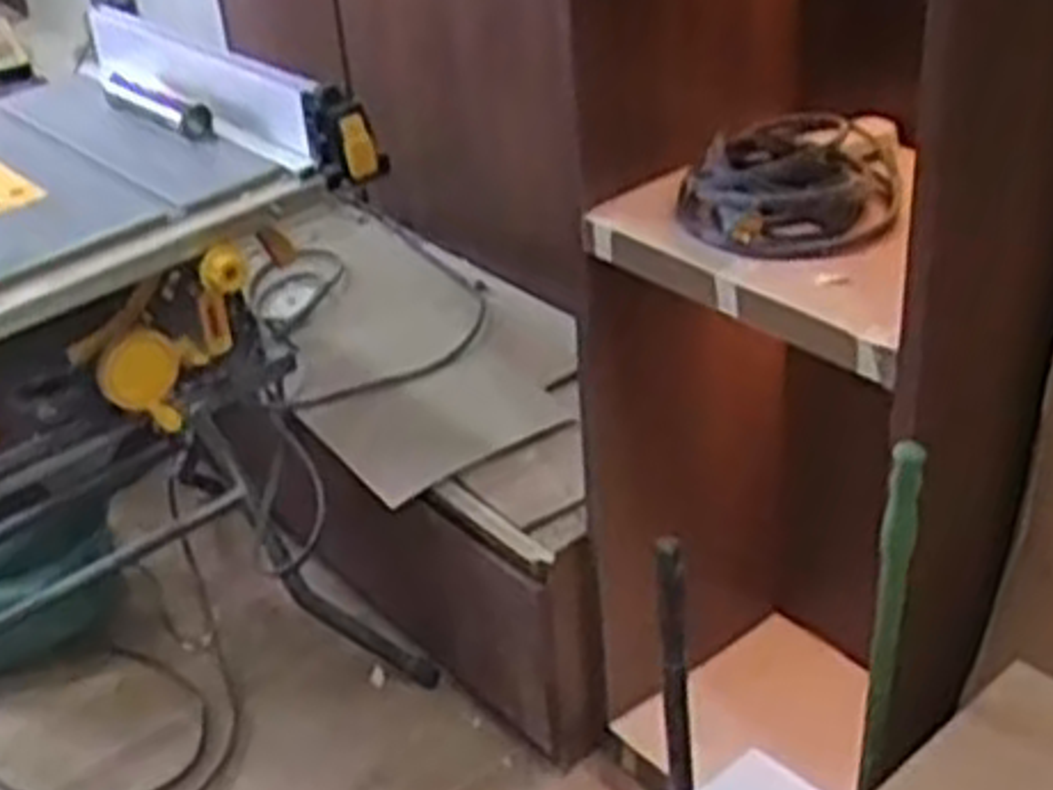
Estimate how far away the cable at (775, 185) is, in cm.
139.3
